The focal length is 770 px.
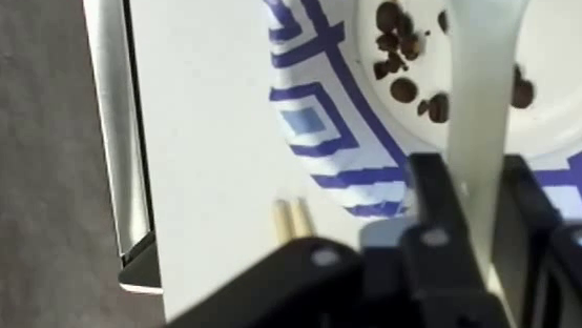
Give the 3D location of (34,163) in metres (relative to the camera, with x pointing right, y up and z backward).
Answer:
(-0.465, 0.002, -1.425)

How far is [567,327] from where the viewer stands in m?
0.120

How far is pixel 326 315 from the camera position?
114 millimetres

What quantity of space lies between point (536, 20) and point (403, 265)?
15.5cm

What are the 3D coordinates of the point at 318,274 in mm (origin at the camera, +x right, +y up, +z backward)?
(4, -16, -116)

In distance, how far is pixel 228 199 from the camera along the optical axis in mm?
304

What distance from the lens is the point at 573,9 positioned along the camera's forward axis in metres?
0.245

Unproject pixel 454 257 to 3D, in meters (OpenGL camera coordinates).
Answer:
(0.026, -0.015, -0.123)

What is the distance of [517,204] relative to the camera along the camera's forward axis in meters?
0.144

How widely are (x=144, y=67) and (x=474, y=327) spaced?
211mm

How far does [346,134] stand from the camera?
0.253 m

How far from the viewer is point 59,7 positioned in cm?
126.3

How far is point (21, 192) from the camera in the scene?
4.798ft

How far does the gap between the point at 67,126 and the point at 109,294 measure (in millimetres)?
366

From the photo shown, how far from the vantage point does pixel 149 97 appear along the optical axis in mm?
290

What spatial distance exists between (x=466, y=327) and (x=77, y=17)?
4.113 feet

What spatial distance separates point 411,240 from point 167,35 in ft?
0.565
